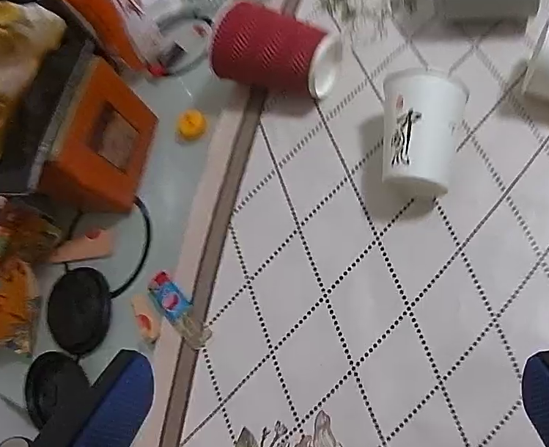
<question>camera distance: pixel 547,160 less than pixel 185,17?</question>
<answer>Yes.</answer>
<question>Estimate the distance from the camera to pixel 283,59. No need to be exact.</question>
<answer>About 39 cm.</answer>
<question>Need depth of pixel 247,31 from the camera. No need to be exact.</question>
<answer>About 39 cm.</answer>
<question>Can you tell how far pixel 289,394 is from the camera? No need to be exact.</question>
<answer>About 34 cm.</answer>
<question>What's the depth of pixel 21,42 in this frame? No need to be exact.</question>
<answer>About 39 cm.</answer>
<question>Can you estimate how far pixel 542,178 is from pixel 283,59? No need to be exact.</question>
<answer>About 25 cm.</answer>
<question>Looking at this photo, what's the depth of pixel 542,178? No need to be exact.</question>
<answer>About 33 cm.</answer>
